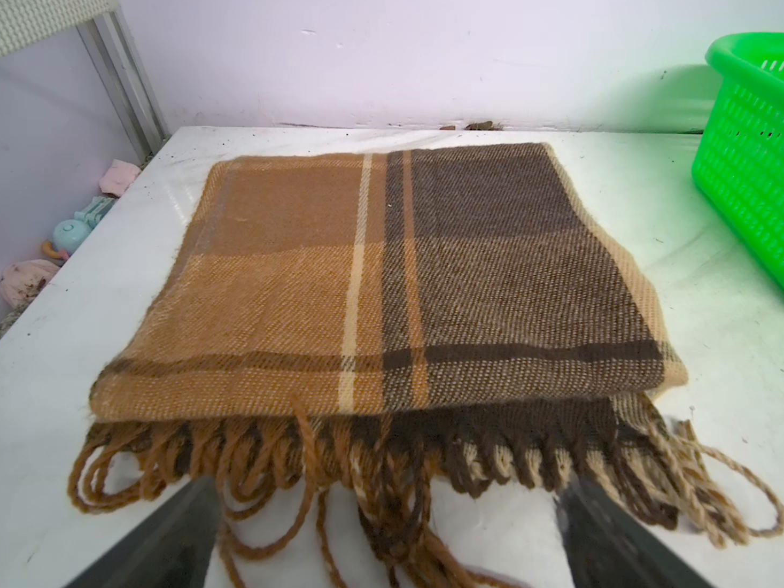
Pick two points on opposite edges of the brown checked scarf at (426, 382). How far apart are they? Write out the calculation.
Physical size ≈ 26.8 cm
Endpoints: (92, 388), (685, 379)
Apparent size = sqrt((685 - 92)^2 + (388 - 379)^2) = 593 px
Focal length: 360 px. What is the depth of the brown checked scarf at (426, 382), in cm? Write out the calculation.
Depth = focal length * physical size / apparent size = 360 * 26.8 / 593 = 16.3 cm
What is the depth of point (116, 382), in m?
0.17
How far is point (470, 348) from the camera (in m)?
0.16
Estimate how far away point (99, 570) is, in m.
0.06
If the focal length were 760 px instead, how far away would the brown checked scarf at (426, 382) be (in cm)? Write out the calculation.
Depth = focal length * physical size / apparent size = 760 * 26.8 / 593 = 34.3 cm
